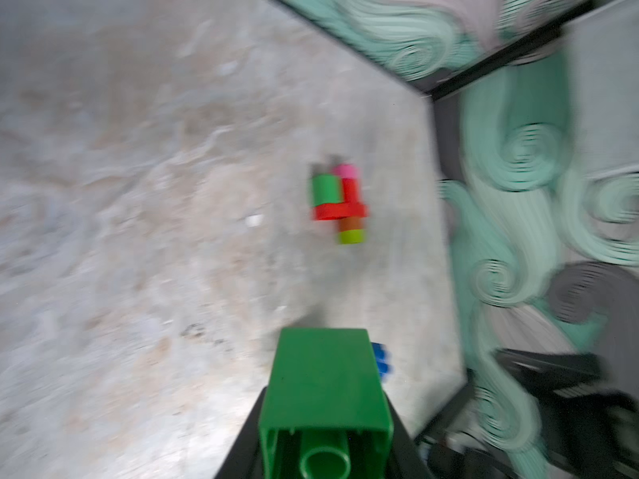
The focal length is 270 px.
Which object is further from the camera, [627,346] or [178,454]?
[627,346]

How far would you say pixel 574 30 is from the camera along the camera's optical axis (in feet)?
1.780

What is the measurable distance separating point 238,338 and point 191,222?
0.434 feet

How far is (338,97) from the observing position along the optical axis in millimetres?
471

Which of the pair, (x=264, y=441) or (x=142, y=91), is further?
(x=142, y=91)

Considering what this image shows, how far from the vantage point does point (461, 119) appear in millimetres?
736

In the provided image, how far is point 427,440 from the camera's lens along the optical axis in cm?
52.2

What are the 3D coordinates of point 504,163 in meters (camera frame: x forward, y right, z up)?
(0.673, 0.462, 0.177)

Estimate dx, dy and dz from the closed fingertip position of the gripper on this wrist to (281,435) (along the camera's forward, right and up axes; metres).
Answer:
(-0.025, -0.010, 0.004)

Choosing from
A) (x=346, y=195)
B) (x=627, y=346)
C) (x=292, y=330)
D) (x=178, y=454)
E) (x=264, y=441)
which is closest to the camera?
(x=264, y=441)

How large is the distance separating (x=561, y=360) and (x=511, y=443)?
0.677 meters

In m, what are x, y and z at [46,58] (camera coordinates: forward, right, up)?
(0.228, -0.229, 0.143)

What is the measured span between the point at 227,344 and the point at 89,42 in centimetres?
30.3

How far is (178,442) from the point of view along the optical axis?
10.12 inches

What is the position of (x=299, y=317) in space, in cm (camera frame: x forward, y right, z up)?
(36.4, -2.7, -10.0)

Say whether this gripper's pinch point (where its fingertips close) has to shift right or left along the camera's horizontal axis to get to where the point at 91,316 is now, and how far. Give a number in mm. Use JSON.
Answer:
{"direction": "left", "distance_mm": 193}

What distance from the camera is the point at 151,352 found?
252mm

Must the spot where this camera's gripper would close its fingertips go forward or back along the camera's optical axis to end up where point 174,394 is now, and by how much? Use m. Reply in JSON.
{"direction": "forward", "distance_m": 0.165}

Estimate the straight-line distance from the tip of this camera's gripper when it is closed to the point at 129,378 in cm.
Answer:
23.1

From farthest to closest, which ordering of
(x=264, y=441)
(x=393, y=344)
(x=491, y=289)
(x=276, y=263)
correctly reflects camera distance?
(x=491, y=289)
(x=393, y=344)
(x=276, y=263)
(x=264, y=441)

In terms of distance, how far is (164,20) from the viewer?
11.59 inches

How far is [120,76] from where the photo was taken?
26.2 centimetres

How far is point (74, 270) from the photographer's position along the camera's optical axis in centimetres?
22.3

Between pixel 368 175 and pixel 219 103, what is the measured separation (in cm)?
28.0

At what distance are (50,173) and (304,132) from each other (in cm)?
29.1

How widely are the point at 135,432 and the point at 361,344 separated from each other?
266 mm
